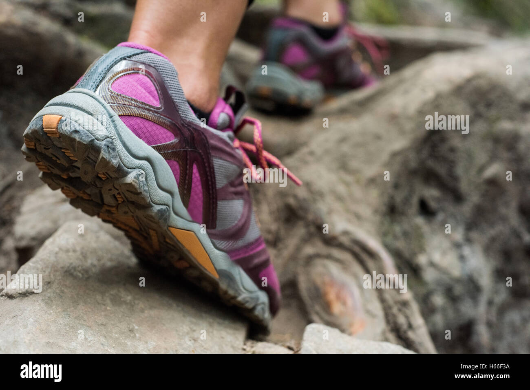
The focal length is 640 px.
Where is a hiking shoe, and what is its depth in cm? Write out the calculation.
Location: (162, 174)
Edge pixels: (74, 84), (278, 307)
Size in pixels = sqrt((278 - 74)**2 + (307 - 84)**2) = 302 px
Physical size ~ 22.7 cm
Depth = focal length * physical size / size in pixels = 640 * 22.7 / 302 = 48.1 cm
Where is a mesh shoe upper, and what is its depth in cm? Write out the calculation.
Location: (188, 150)
Edge pixels: (116, 49), (279, 303)
Size in pixels = sqrt((279 - 116)**2 + (303 - 49)**2) = 302 px
Physical size ~ 23.6 cm
Depth = focal length * physical size / size in pixels = 640 * 23.6 / 302 = 50.0 cm
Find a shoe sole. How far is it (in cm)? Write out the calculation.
Location: (132, 194)
Edge pixels: (40, 109), (270, 324)
Size in pixels = sqrt((270 - 40)**2 + (324 - 109)**2) = 315 px
Physical size ~ 22.6 cm
Depth = focal length * physical size / size in pixels = 640 * 22.6 / 315 = 45.9 cm
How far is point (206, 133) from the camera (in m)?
0.509
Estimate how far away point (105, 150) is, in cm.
43.2
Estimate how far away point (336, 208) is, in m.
0.722
